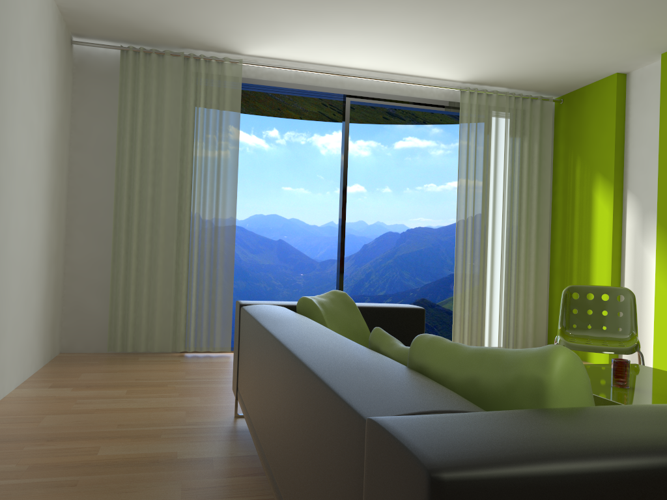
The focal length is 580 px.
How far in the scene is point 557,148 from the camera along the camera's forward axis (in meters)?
5.97

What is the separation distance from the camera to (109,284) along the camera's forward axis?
4.93 metres

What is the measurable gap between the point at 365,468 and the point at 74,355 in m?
4.48

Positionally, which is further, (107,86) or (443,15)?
(107,86)

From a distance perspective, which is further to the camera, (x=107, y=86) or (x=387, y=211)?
(x=387, y=211)

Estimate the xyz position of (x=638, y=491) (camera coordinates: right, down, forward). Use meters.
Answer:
(0.38, 0.30, 0.72)

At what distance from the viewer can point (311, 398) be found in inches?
50.1

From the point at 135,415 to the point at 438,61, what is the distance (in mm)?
3776

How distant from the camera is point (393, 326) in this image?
3.09 meters

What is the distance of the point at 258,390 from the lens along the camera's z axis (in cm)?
213

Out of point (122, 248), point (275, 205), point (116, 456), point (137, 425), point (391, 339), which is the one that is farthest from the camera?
point (275, 205)

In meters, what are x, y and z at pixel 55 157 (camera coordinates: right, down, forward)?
(-2.10, -0.70, 4.37)

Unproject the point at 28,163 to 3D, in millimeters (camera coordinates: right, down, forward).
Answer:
(-1916, -546, 3626)

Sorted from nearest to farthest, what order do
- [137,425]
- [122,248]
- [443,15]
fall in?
[137,425] → [443,15] → [122,248]

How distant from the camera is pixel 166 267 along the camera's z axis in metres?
4.93

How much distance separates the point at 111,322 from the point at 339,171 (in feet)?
24.8

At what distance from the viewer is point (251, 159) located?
11.4m

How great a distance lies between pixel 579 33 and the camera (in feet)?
14.3

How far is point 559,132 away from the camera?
594cm

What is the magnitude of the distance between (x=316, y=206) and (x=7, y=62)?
28.6 feet

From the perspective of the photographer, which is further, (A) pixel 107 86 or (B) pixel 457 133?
(B) pixel 457 133

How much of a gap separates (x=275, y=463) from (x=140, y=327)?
3.47 meters

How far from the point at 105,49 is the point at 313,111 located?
23.2ft
